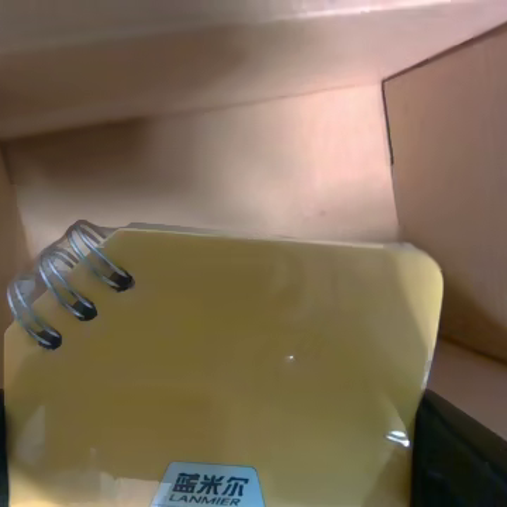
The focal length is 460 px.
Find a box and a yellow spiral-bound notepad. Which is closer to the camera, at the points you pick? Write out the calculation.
Box: pixel (348, 120), depth ≈ 22.8 cm
Yellow spiral-bound notepad: pixel (226, 395), depth ≈ 8.4 cm
Comparison: 8.4 < 22.8
Closer to the camera: yellow spiral-bound notepad
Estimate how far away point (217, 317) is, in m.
0.08
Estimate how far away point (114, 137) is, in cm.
20.2
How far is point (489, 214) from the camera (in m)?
0.18
